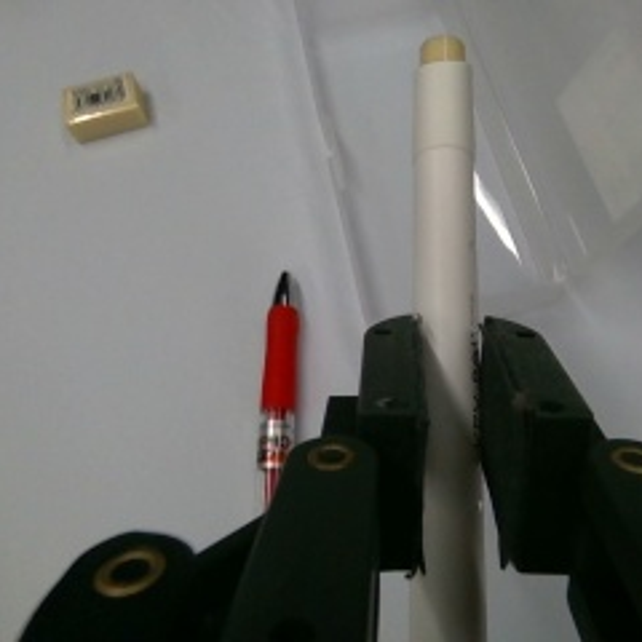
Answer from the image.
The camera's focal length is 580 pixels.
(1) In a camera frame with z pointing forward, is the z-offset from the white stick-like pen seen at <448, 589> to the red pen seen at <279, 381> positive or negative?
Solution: positive
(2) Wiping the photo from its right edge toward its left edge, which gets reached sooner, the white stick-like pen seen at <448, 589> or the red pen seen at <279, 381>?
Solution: the white stick-like pen
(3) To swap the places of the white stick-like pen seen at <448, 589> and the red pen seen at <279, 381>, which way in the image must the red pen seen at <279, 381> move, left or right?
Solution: right
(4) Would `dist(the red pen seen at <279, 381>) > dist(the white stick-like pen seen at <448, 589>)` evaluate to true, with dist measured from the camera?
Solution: yes
